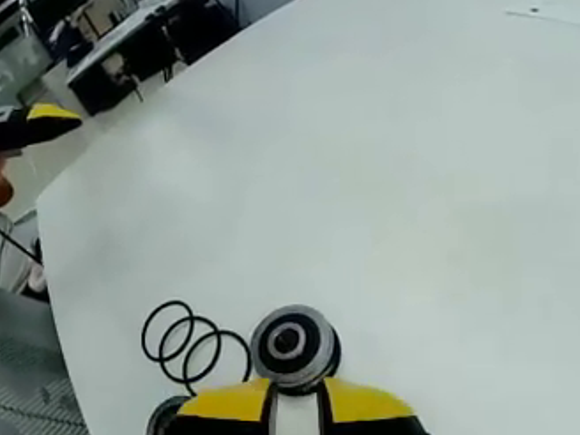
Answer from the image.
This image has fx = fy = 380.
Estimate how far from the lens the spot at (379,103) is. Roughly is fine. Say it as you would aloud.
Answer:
Thirty centimetres.
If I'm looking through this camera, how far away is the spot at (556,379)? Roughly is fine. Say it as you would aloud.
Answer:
Twelve centimetres.
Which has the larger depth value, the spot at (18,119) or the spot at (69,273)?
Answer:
The spot at (69,273).
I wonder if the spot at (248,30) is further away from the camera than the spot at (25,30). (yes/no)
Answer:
No.
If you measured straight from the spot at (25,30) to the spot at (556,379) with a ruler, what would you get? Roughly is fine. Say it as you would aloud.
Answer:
Five hundred eighty-three centimetres.
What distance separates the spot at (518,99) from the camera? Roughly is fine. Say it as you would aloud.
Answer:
Twenty-four centimetres.
